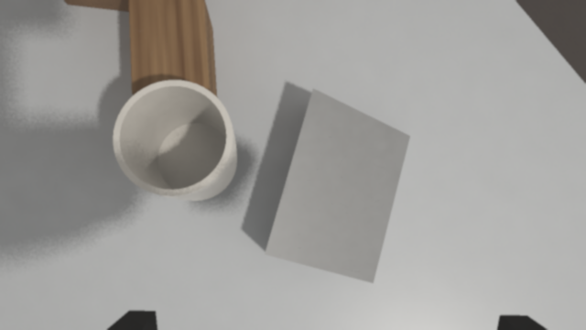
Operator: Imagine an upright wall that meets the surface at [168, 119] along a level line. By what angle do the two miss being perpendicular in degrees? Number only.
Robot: 87
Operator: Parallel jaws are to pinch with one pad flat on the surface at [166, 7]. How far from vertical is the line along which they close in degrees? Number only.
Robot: 0
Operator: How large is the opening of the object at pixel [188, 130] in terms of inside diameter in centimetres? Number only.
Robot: 6
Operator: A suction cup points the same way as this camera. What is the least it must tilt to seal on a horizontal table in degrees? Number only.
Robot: 9
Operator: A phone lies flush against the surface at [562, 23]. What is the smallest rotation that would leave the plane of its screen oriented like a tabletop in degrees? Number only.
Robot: 90
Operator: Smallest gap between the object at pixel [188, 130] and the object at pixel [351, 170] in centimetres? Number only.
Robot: 3
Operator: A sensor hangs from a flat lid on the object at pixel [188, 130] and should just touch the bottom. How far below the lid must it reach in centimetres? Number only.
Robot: 7
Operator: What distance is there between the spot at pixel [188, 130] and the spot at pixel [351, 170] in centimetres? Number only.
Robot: 11
